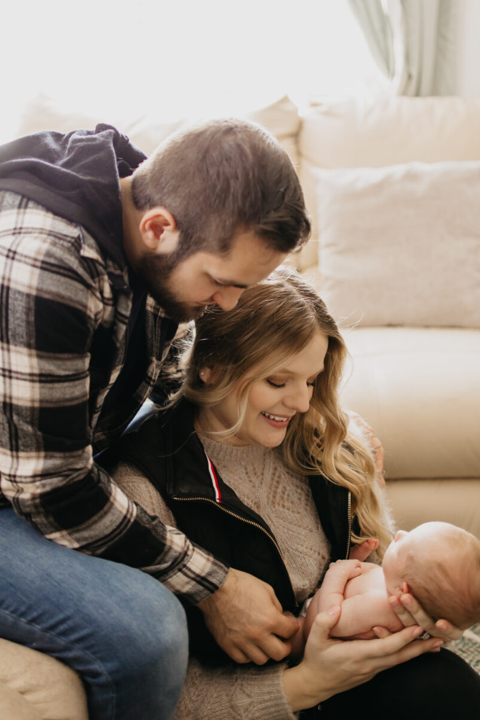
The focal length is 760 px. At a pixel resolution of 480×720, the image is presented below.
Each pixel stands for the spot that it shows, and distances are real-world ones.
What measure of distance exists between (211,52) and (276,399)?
2384mm

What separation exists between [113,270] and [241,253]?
0.57 feet

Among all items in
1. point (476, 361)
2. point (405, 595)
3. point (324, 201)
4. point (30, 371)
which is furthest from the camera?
point (324, 201)

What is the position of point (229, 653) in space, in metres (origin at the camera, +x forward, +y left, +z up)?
(1.15, 0.02, -0.43)

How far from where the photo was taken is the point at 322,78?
3201 millimetres

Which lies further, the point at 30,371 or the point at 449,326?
the point at 449,326

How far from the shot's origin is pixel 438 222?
229cm

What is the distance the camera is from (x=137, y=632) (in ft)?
3.08

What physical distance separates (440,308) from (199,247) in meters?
1.42

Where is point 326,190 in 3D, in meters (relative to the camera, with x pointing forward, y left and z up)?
(2.38, -0.27, 0.53)

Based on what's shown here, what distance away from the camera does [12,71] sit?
3.14 m

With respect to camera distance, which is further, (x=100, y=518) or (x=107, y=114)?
(x=107, y=114)

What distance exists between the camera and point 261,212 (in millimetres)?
974

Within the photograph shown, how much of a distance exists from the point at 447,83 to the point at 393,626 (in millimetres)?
2501

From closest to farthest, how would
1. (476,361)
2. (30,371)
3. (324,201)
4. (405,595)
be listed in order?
(30,371) → (405,595) → (476,361) → (324,201)

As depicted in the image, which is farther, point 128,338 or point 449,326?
point 449,326

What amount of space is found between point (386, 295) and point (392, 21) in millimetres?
1344

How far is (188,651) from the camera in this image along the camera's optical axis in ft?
3.56

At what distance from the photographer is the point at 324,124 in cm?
257

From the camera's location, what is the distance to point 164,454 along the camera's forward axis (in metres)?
1.23

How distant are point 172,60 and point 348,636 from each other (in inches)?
105

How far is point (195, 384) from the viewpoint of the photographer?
132cm

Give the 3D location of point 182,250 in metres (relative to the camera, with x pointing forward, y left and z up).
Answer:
(1.02, 0.08, 0.15)
